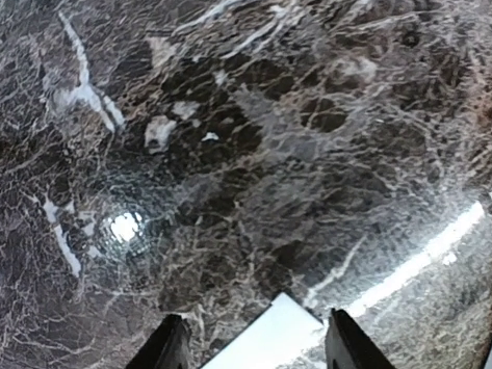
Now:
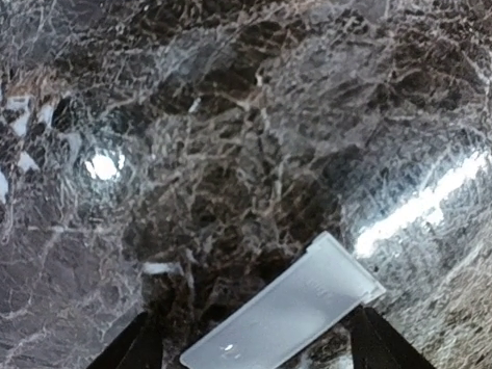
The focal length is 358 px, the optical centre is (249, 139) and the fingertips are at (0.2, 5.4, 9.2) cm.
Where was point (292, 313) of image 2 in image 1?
[267, 343]
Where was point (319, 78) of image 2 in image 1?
[273, 201]
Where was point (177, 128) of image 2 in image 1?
[189, 233]
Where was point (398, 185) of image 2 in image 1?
[330, 262]
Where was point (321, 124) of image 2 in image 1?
[275, 228]
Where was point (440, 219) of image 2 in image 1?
[363, 282]
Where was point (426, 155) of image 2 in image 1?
[348, 242]
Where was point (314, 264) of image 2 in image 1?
[277, 311]
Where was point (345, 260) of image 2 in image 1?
[298, 309]
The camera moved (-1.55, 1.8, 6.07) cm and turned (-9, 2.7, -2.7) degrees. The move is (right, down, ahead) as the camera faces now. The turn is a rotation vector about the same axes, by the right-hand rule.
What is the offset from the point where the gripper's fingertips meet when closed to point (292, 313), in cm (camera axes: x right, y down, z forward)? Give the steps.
Same point in image 1: (267, 343)
Lens distortion: significant, but it mostly cancels in the depth
Corrected for the turn = (267, 343) rotated by (9, -2.7, 2.7) degrees = (242, 274)
Parallax in x = 242 - 292 = -50 px
Pixels from centre = 242 - 249 = -7 px
Depth = (focal length · move right - pixels from centre · move ahead) / parallax = (358 · (-1.55) - (-7) · 6.07) / (-50) = (-554.9 - (-42.49)) / (-50) = -512.41 / (-50) = 10.2 cm
Right of the camera ≈ 1.4 cm
Down from the camera ≈ 5.4 cm
From the fingertips = (right, down, depth) - fingertips = (1.4, 5.4, 10.2) - (0.2, 5.4, 9.2) = (1.2, 0.0, 1.0) cm
Between the fingers? maybe
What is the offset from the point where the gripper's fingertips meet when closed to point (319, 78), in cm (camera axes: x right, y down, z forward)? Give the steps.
Same point in image 1: (273, 201)
Lens distortion: small
Corrected for the turn = (273, 201) rotated by (9, -2.7, 2.7) degrees = (254, 145)
Parallax in y = 145 - 78 = 67 px
Pixels from centre = 145 - 139 = 6 px
Depth = (focal length · move down - pixels from centre · move ahead) / parallax = (358 · 1.8 - 6 · 6.07) / 67 = (644.4 - 36.42) / 67 = 607.98 / 67 = 9.1 cm
Right of the camera = (x - centre x) · depth / focal length = (319 - 249) · 9.1 / 358 = 1.8 cm
Down from the camera = (y - centre y) · depth / focal length = (78 - 139) · 9.1 / 358 = -1.6 cm
From the fingertips = (right, down, depth) - fingertips = (1.8, -1.6, 9.1) - (0.2, 5.4, 9.2) = (1.6, -7.0, -0.1) cm
Between the fingers? no
